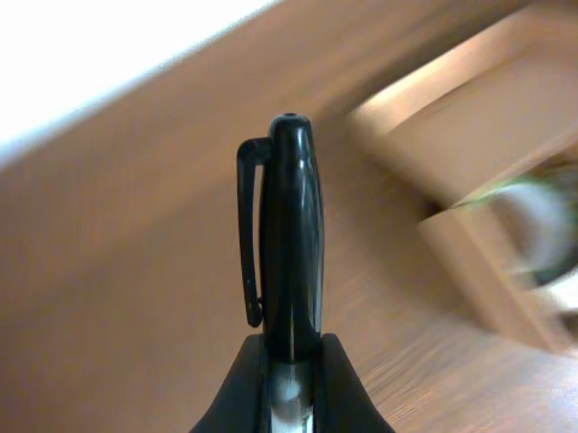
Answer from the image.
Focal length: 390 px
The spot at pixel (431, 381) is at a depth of 36.5 cm.
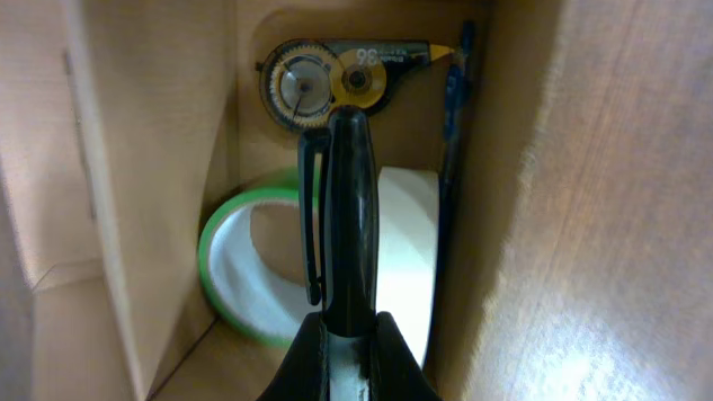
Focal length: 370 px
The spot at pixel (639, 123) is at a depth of 18.2 cm.
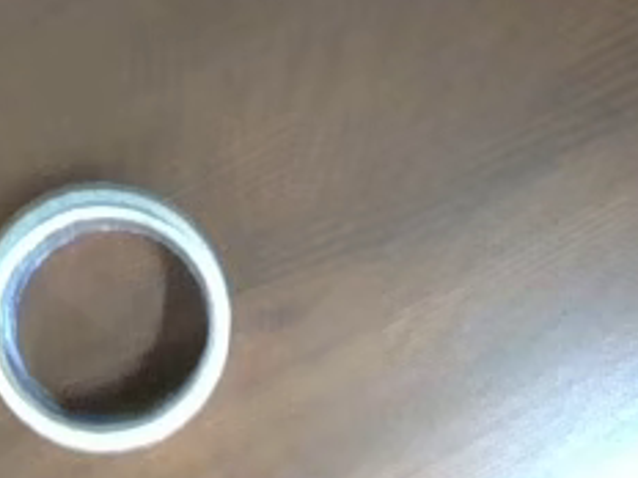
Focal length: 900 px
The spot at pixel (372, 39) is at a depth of 35.8 cm.
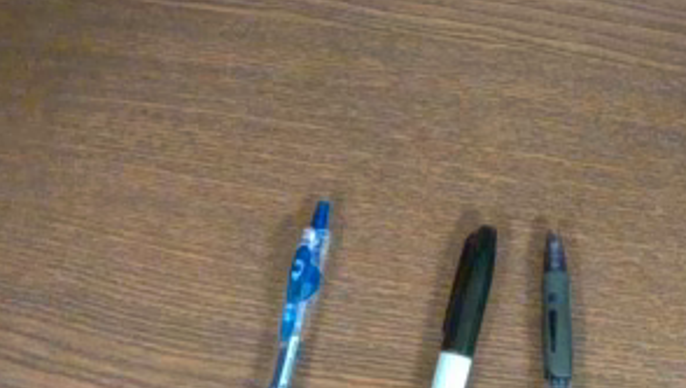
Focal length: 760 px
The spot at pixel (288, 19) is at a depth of 32.7 cm.
